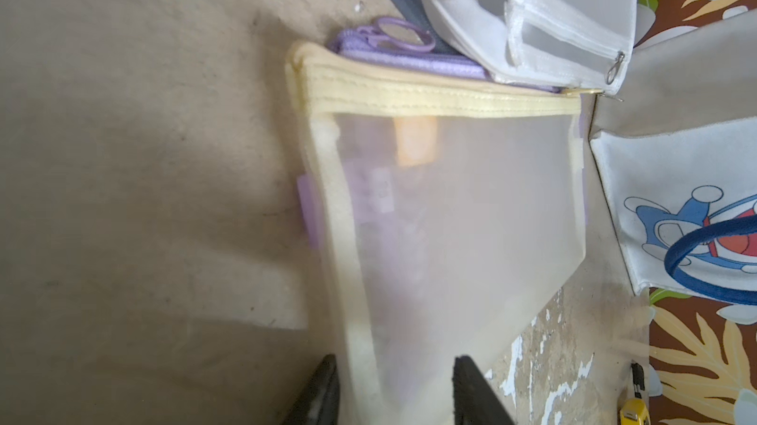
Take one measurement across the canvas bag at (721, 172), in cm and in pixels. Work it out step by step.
Real span ≈ 28.2 cm
Edges: (721, 21), (721, 299)
Span in pixels = 299 - 21 = 278 px
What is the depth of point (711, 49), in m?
0.32
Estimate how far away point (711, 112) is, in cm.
28.3
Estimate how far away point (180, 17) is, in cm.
7.1
